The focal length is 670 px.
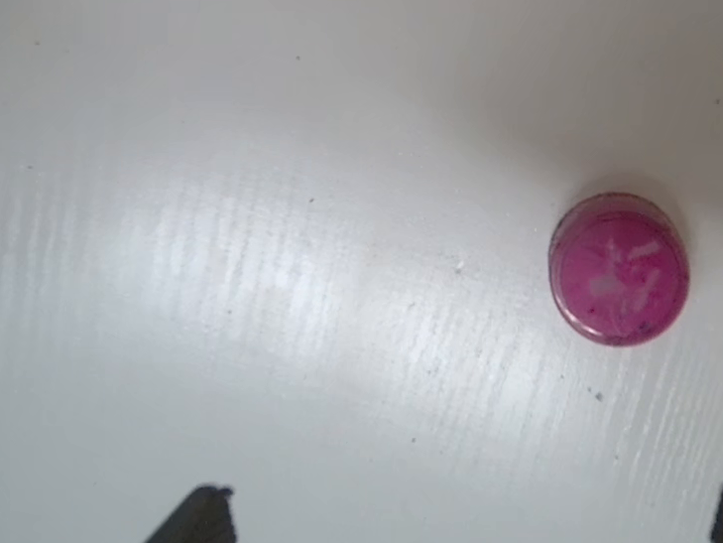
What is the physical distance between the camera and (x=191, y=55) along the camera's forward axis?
0.174 m

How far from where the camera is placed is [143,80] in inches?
7.08

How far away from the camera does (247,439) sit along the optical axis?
0.205 metres

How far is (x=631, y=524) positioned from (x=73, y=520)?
6.40 inches

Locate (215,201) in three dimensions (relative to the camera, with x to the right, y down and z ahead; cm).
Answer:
(-3.7, -1.9, 18.5)

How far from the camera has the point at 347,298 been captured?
0.604ft

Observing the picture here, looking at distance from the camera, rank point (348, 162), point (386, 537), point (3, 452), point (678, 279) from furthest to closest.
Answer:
point (3, 452)
point (386, 537)
point (348, 162)
point (678, 279)

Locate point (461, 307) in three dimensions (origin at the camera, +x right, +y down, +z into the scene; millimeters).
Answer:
(28, 8, 177)

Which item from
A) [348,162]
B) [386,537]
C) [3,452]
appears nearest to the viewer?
[348,162]

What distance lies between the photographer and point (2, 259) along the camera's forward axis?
0.207 meters

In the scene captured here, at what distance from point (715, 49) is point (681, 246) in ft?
0.147

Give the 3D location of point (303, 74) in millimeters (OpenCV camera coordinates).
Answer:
(-14, -47, 168)

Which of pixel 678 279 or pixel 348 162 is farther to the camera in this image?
pixel 348 162

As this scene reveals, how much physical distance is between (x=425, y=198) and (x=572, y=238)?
0.127 feet

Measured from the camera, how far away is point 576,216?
156mm

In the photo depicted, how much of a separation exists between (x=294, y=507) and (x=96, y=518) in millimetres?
61

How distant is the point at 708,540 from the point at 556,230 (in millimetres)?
90

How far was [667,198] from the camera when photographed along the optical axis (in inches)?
6.10

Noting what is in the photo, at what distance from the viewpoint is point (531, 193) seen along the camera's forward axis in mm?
163

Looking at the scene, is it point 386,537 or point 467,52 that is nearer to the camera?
point 467,52

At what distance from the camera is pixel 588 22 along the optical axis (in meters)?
0.147

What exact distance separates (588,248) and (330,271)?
68 mm

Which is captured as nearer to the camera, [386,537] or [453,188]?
[453,188]
